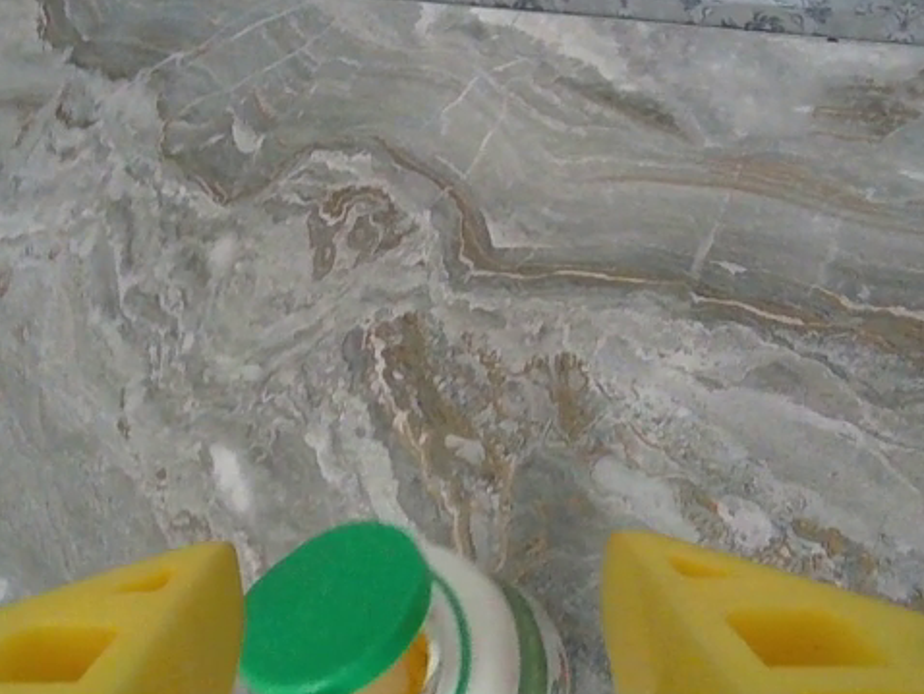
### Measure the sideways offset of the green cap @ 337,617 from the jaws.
1.5 centimetres left

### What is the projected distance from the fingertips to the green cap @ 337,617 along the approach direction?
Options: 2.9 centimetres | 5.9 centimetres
2.9 centimetres

